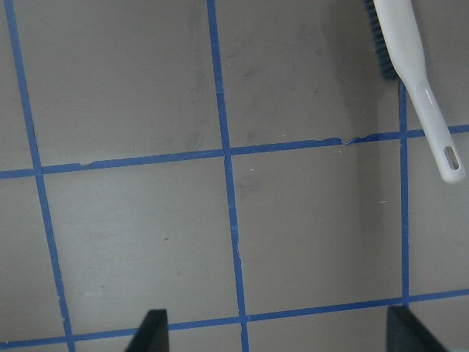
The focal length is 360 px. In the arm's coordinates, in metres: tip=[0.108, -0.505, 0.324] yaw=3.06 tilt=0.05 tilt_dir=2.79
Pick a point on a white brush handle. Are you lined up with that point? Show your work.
White brush handle: pixel (395, 13)
Where the gripper would land: (247, 203)
Offset right in the image ≈ 0.168 m
Offset up in the image ≈ 0.223 m
Image right, in the arm's axes = (cos(yaw), sin(yaw)) = (cos(3.06), sin(3.06)) = (-0.997, 0.082)
Image up, in the arm's axes = (-sin(yaw), cos(yaw)) = (-0.082, -0.997)
Move = offset right * image right + offset up * image up = 0.168 * (-0.997, 0.082) + 0.223 * (-0.082, -0.997) = (-0.186, -0.209) m
New position = tip + move = (0.108, -0.505) + (-0.186, -0.209) = (-0.078, -0.714) m
Length of the move = sqrt((-0.186)^2 + (-0.209)^2) = 0.280 m
Lined up (within 0.02 m)? 0.280 >= 0.02, so no
